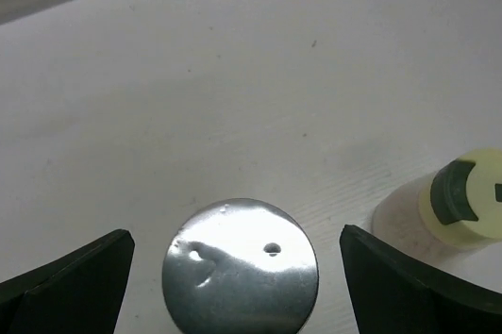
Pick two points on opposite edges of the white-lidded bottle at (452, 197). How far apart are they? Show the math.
Real size ~ 4.7 cm
Edge pixels: (442, 168), (471, 251)
Size in the image = sqrt((471 - 442)**2 + (251 - 168)**2) = 88 px
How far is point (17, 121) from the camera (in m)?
0.327
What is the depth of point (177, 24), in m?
0.348
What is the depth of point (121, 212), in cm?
29.7
